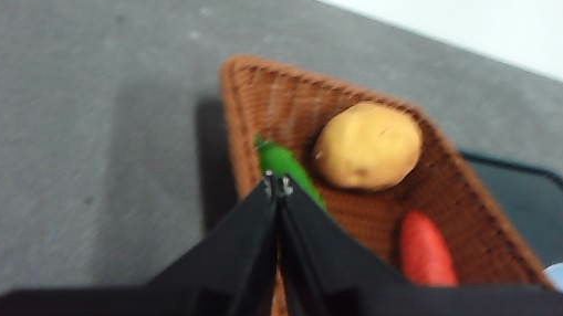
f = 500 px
Q1. The gripper is over the green pepper at pixel (278, 159) and must go to the carrot. Which way across the image should it move, left or right?
A1. right

Q2. If a conveyor moved the potato sideways until it reached the gripper, would it carry the potato left or right in the camera image?
A2. left

Q3. If a tool sweeps the carrot rightward in the camera image, does the carrot get closer to the green pepper at pixel (278, 159)?
A3. no

Q4. Rejecting the object shown higher in the frame, which of the carrot or the potato would be chosen?
A4. the carrot

Q5. Panning which way, right or left, would carry the potato out of view before it ever reaches the centre?
A5. left

